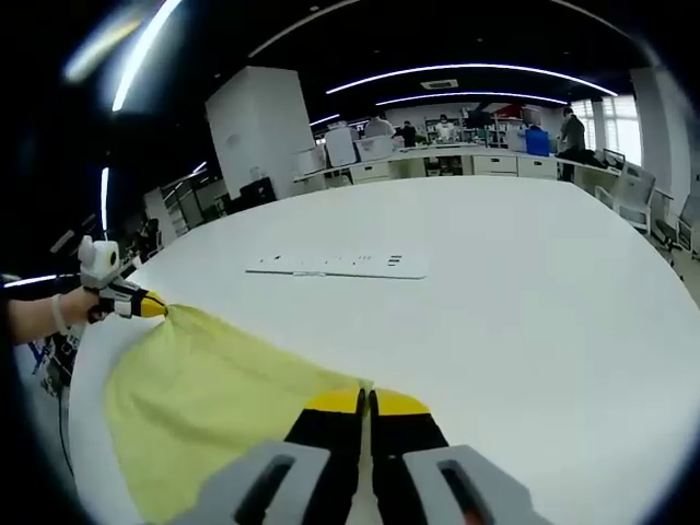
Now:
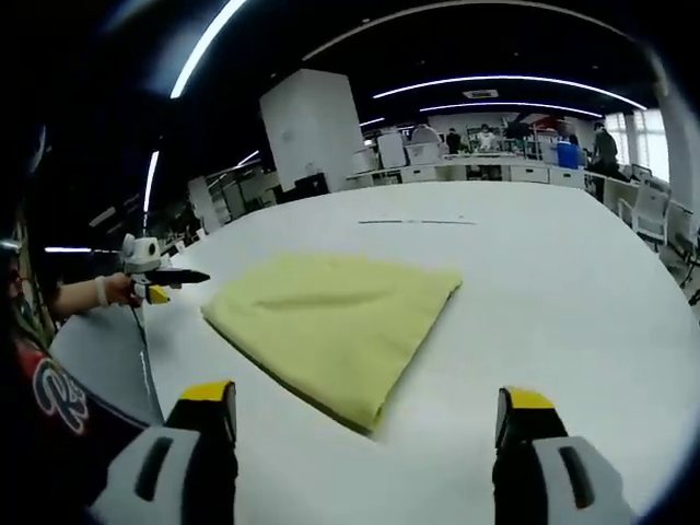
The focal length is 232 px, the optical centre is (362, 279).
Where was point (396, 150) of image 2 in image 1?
[345, 146]
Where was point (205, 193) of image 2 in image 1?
[161, 205]
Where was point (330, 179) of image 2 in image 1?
[277, 184]
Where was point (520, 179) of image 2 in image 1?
[484, 171]
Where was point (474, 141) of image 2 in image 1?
[432, 133]
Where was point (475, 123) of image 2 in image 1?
[433, 114]
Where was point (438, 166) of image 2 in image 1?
[391, 161]
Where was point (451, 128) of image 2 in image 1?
[406, 121]
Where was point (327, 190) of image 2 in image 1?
[274, 197]
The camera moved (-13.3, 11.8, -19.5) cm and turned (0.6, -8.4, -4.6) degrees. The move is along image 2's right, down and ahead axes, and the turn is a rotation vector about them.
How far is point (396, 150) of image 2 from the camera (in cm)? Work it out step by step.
Same point in image 1: (345, 146)
Lens distortion: too large to triangulate
Depth: about 217.6 cm
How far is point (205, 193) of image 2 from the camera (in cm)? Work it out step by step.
Same point in image 1: (161, 205)
Lens distortion: too large to triangulate
Depth: about 479.9 cm
